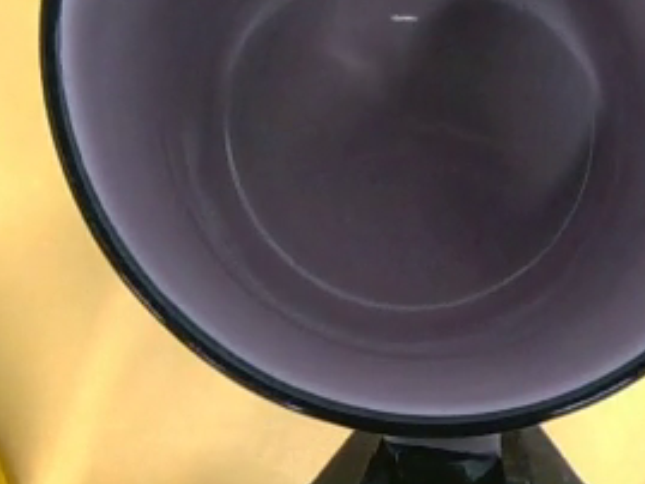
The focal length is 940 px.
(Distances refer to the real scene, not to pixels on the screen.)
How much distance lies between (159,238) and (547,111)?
0.065 m

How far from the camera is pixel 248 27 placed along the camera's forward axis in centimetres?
14.0

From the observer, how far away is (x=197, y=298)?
0.351 ft

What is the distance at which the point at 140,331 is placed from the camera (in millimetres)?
261

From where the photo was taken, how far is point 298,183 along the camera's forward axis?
0.141 m

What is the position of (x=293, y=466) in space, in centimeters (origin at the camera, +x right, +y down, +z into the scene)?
(-0.8, 6.3, 26.2)

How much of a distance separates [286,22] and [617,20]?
0.156 feet

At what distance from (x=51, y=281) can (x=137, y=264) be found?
0.558 ft

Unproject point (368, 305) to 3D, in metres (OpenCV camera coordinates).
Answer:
(0.007, 0.009, 0.137)

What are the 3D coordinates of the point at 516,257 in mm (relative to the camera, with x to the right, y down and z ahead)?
(29, 2, 140)

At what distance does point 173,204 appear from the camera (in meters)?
0.120

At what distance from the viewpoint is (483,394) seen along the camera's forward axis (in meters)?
0.102

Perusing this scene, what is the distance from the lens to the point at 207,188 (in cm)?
13.2

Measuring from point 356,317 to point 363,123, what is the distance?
30 mm

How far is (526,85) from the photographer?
0.143 m

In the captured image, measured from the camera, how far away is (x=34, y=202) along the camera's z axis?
0.258 m

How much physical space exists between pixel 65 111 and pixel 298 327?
0.041m

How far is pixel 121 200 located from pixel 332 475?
1.56 inches
